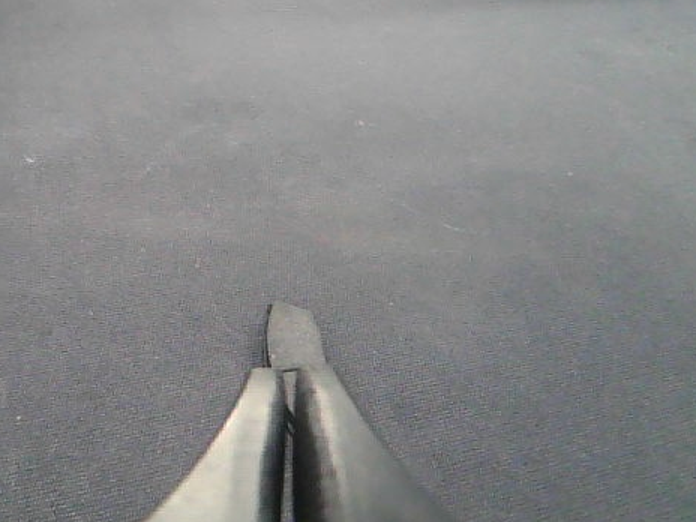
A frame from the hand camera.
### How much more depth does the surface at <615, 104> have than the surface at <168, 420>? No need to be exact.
Depth difference is 14 inches.

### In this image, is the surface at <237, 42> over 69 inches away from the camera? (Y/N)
N.

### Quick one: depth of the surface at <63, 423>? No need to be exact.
Roughly 15 inches from the viewpoint.

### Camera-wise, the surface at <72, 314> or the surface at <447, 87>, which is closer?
The surface at <72, 314> is closer to the camera.

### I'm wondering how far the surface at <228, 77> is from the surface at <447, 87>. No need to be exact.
roughly 8 inches

